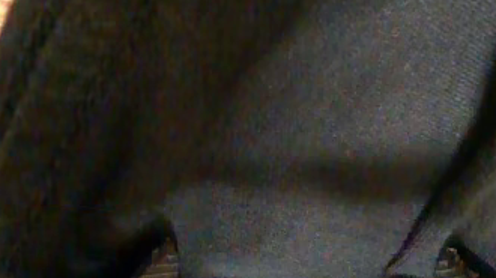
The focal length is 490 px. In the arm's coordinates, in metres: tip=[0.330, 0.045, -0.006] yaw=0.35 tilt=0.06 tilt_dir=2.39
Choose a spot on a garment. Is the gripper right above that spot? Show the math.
Garment: at (387, 39)
Where the gripper would land: (305, 250)
Gap right in the picture ≈ 0.013 m
Gap up in the picture ≈ 0.044 m
Picture right, in the arm's axes = (cos(yaw), sin(yaw)) = (cos(0.35), sin(0.35)) = (0.939, 0.343)
Picture up, in the arm's axes = (-sin(yaw), cos(yaw)) = (-0.343, 0.939)
Move = gap right * picture right + gap up * picture up = 0.013 * (0.939, 0.343) + 0.044 * (-0.343, 0.939) = (-0.003, 0.046) m
Target = tip + move = (0.330, 0.045) + (-0.003, 0.046) = (0.327, 0.091) m
Distance to move = sqrt((-0.003)^2 + 0.046^2) = 0.046 m
Lined up (within 0.02 m)? 0.046 >= 0.02, so no
